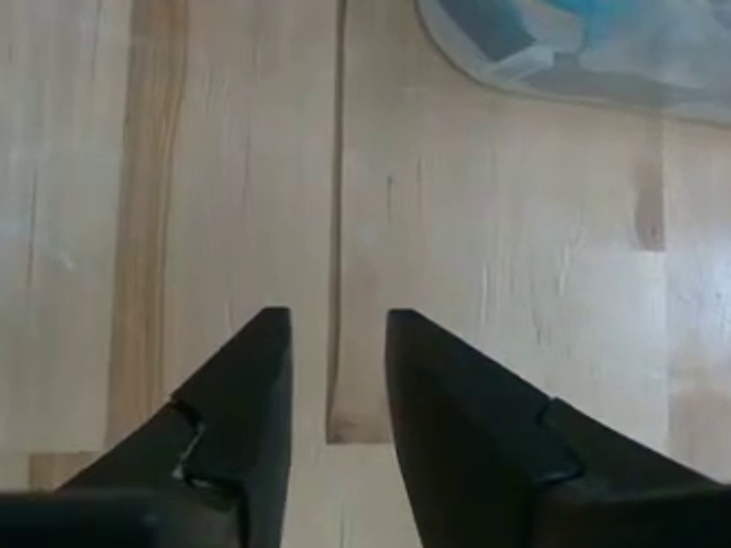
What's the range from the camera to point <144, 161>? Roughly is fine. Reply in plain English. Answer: 5 inches from the camera.
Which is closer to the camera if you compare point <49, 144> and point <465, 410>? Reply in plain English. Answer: It's point <465, 410>.
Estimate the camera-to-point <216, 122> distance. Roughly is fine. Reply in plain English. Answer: About 6 inches from the camera.
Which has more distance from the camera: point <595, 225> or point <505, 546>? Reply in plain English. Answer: Point <595, 225> is farther.
